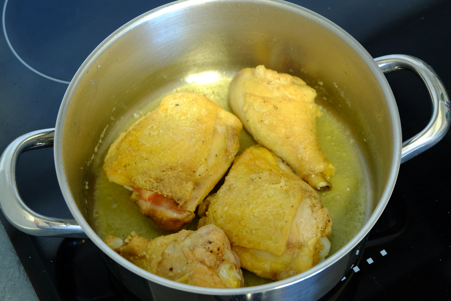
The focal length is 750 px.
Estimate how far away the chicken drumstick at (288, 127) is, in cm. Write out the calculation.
Endpoints: (230, 84), (335, 171)
Physical size ≈ 11.7 cm
Size in pixels = √((335 - 230)² + (171 - 84)²) = 136 px
Depth = focal length × physical size / size in pixels = 750 × 11.7 / 136 = 64.5 cm
